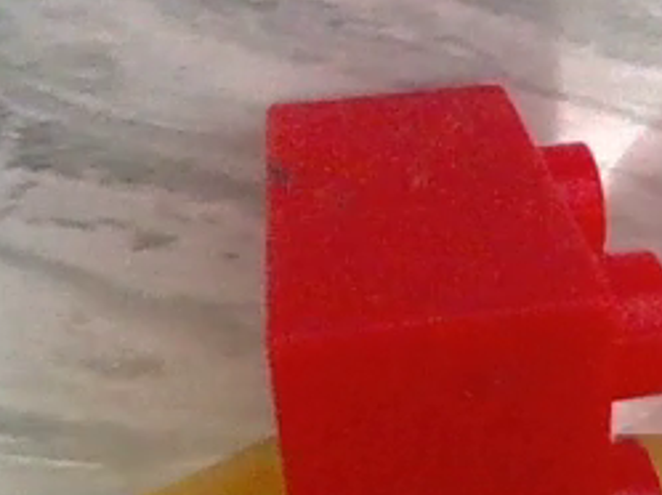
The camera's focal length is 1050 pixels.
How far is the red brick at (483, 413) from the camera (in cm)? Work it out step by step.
Actual span ≈ 1.9 cm
Endpoints: (277, 413), (610, 413)
Span in the image = 610 − 277 = 333 px
Distance = focal length × actual span / span in the image = 1050 × 1.9 / 333 = 6.0 cm
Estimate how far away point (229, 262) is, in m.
0.087
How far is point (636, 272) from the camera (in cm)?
7.2
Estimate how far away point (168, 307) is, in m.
0.087
